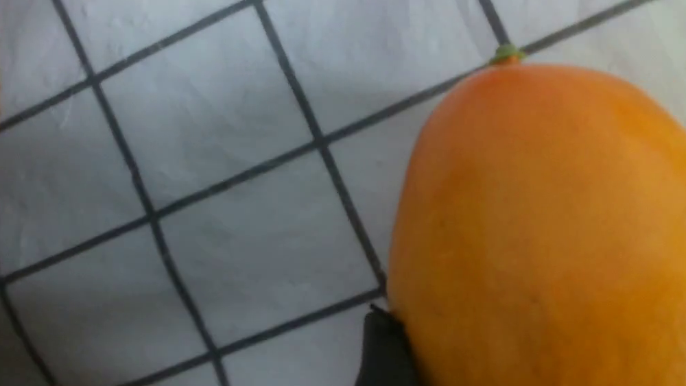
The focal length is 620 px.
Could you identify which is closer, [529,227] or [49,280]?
[529,227]

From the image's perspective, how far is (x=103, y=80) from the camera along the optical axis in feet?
0.545

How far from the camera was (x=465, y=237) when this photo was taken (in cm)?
9.2

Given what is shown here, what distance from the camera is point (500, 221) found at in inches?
3.50

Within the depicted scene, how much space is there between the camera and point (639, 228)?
8.2 centimetres

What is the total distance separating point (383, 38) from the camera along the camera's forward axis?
151 millimetres

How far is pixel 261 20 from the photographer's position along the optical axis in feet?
0.516

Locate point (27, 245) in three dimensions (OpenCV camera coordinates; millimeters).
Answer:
(-87, 14, 168)

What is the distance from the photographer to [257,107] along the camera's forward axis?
0.158 metres

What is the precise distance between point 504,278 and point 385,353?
24mm

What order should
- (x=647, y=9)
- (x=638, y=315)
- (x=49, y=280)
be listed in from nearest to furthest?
(x=638, y=315), (x=647, y=9), (x=49, y=280)

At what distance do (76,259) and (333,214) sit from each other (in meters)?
0.072

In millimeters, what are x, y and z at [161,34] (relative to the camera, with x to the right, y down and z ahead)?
(-48, -42, 164)

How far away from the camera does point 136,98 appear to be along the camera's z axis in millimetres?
164

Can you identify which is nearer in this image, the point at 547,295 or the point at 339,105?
the point at 547,295

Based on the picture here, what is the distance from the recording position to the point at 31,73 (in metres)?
0.170

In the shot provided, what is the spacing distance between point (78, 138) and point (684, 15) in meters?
0.150

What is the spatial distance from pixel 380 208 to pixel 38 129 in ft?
0.319

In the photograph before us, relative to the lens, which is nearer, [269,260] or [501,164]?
[501,164]

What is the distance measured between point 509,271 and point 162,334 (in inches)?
4.14

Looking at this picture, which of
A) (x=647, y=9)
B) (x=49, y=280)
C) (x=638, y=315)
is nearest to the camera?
(x=638, y=315)

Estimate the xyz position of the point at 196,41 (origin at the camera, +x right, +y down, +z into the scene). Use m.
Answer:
(-0.038, -0.040, 0.161)

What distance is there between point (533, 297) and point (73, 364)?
13.1cm
